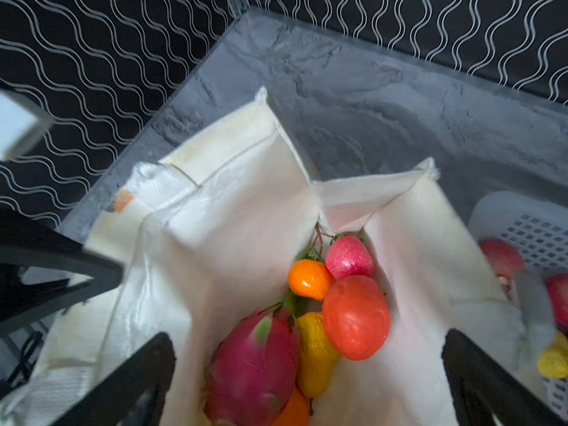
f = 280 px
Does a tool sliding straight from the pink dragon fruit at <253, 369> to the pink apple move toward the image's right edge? yes
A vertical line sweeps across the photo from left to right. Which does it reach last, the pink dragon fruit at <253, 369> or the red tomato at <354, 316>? the red tomato
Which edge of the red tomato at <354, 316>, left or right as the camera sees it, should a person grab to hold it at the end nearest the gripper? left
